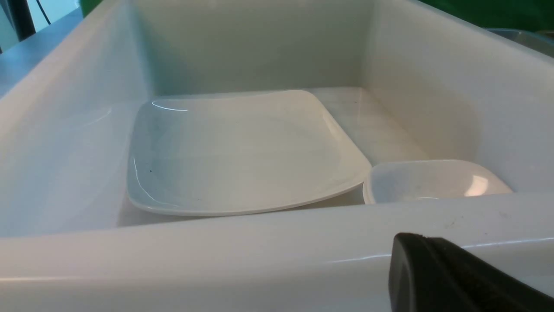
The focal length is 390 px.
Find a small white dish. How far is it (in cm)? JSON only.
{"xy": [407, 181], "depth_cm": 35.9}
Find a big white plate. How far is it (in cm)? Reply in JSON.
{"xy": [239, 155], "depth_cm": 43.8}
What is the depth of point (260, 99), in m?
0.566
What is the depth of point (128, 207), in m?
0.362
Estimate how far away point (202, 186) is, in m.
0.386
